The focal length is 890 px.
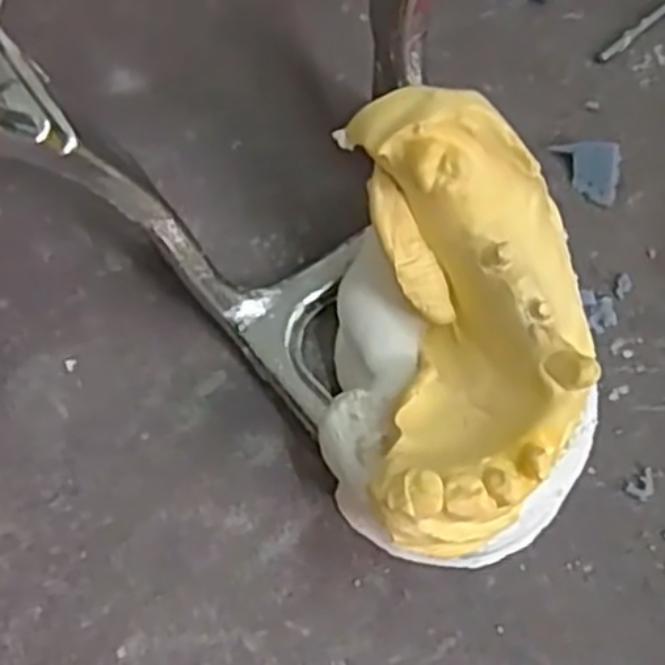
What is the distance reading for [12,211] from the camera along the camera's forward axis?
0.602ft

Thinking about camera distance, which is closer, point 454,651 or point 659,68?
point 454,651

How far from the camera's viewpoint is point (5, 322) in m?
0.176

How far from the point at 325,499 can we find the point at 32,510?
53 millimetres

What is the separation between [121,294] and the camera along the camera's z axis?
17.7 centimetres

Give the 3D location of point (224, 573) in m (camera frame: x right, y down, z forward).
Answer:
(-0.019, 0.042, 0.159)

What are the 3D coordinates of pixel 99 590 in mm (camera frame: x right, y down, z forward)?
(-41, 45, 160)

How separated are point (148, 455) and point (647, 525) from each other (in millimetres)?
91

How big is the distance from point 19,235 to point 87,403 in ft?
0.128

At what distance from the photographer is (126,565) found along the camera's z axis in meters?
0.161

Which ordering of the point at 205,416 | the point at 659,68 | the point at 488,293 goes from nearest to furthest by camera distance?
1. the point at 488,293
2. the point at 205,416
3. the point at 659,68

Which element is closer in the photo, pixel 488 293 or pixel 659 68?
pixel 488 293

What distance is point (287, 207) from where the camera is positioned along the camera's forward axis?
181 mm

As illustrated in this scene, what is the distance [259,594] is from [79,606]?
0.031 metres

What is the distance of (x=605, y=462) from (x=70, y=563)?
3.85 inches

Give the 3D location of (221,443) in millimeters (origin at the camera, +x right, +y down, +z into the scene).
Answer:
(-21, 21, 167)

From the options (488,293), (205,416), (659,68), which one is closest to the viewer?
(488,293)

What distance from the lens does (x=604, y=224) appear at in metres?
0.179

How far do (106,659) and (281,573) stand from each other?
32 mm

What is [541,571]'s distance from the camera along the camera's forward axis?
0.158m

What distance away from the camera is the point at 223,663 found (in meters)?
0.155

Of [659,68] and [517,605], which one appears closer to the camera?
[517,605]

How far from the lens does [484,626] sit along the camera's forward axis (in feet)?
0.510
